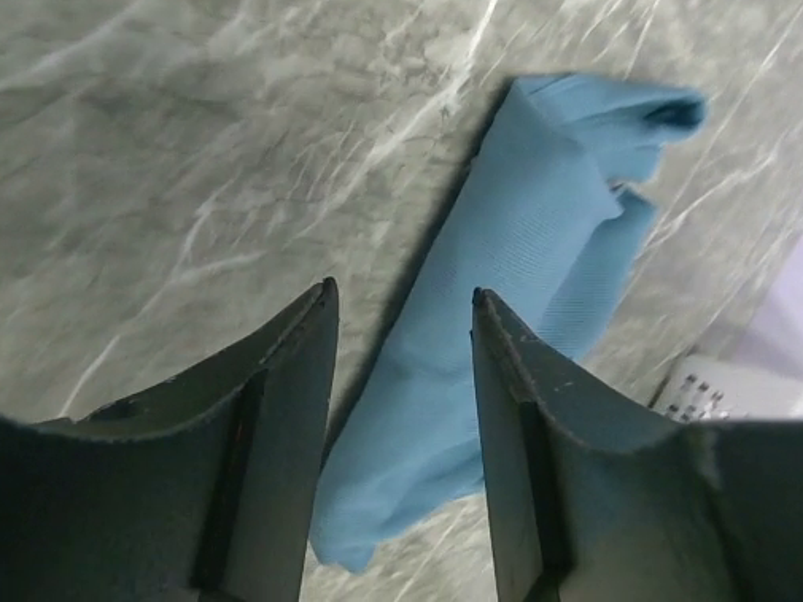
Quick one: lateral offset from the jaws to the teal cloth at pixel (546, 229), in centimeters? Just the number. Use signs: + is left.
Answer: -4.8
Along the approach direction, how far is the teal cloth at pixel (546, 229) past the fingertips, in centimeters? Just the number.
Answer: 6.3
